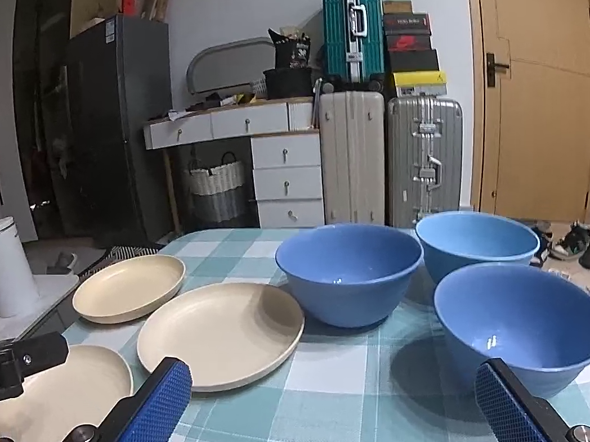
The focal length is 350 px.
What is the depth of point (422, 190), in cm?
155.9
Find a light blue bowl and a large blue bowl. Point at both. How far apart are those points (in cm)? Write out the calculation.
Light blue bowl: at (456, 240), depth ≈ 48.3 cm
Large blue bowl: at (324, 258), depth ≈ 45.3 cm
Difference in the image plane ≈ 19.4 cm
Depth difference = 48.3 - 45.3 = 3.0 cm
Total distance = sqrt(difference in the image plane^2 + depth difference^2) = sqrt(19.4^2 + 3.0^2) = 19.6 cm
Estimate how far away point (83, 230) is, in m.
1.950
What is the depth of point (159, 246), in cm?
186.3
